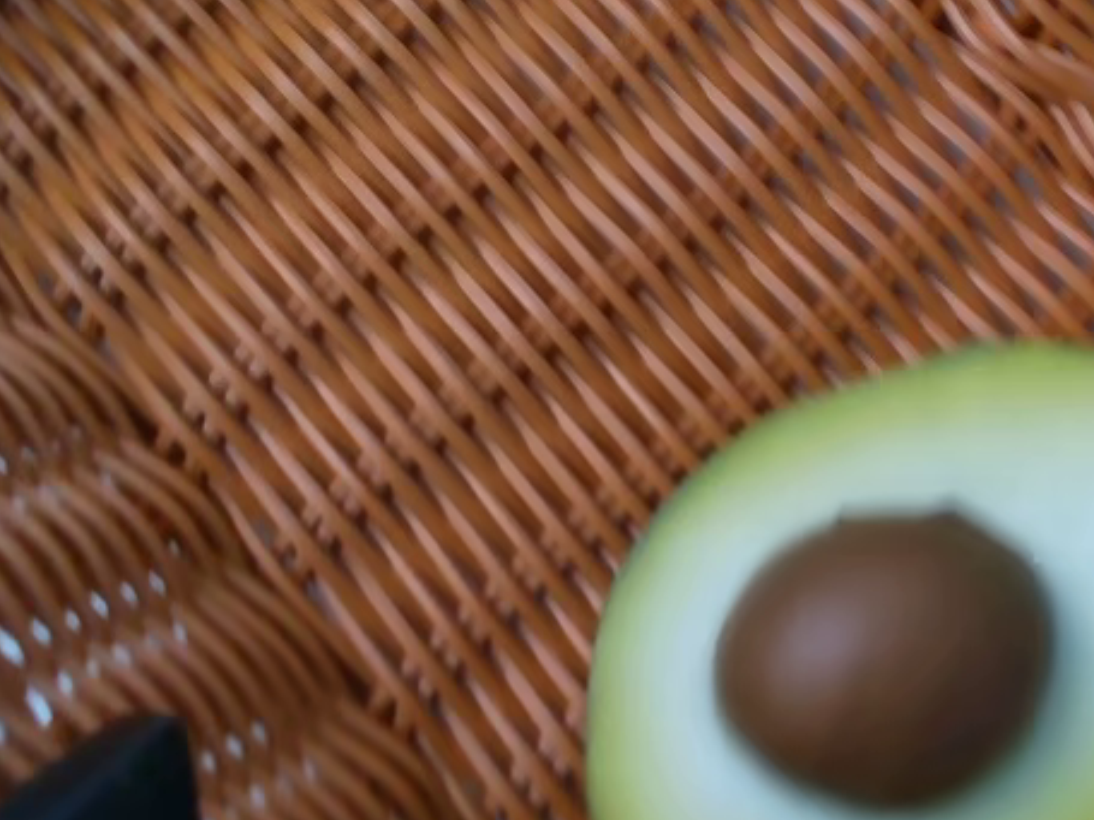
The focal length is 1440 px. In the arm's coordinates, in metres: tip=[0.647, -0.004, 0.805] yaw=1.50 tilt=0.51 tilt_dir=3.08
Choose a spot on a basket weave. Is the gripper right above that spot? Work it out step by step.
Basket weave: pixel (441, 155)
Spot straight below the gripper: (770, 707)
Offset right in the picture ≈ -0.046 m
Offset up in the picture ≈ 0.076 m
Picture right, in the arm's axes = (cos(yaw), sin(yaw)) = (cos(1.50), sin(1.50)) = (0.071, 0.997)
Picture up, in the arm's axes = (-sin(yaw), cos(yaw)) = (-0.997, 0.071)
Move = offset right * picture right + offset up * picture up = -0.046 * (0.071, 0.997) + 0.076 * (-0.997, 0.071) = (-0.079, -0.040) m
Target = tip + move = (0.647, -0.004) + (-0.079, -0.040) = (0.568, -0.044) m
Distance to move = sqrt((-0.079)^2 + (-0.040)^2) = 0.089 m
Lined up (within 0.02 m)? 0.089 >= 0.02, so no
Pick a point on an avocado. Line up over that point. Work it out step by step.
Avocado: pixel (967, 636)
Spot straight below the gripper: (770, 707)
Offset right in the picture ≈ 0.021 m
Offset up in the picture ≈ 0.007 m
Picture right, in the arm's axes = (cos(yaw), sin(yaw)) = (cos(1.50), sin(1.50)) = (0.071, 0.997)
Picture up, in the arm's axes = (-sin(yaw), cos(yaw)) = (-0.997, 0.071)
Move = offset right * picture right + offset up * picture up = 0.021 * (0.071, 0.997) + 0.007 * (-0.997, 0.071) = (-0.005, 0.021) m
Target = tip + move = (0.647, -0.004) + (-0.005, 0.021) = (0.642, 0.017) m
Distance to move = sqrt((-0.005)^2 + 0.021^2) = 0.022 m
Lined up before the move (within 0.02 m)? 0.022 >= 0.02, so no
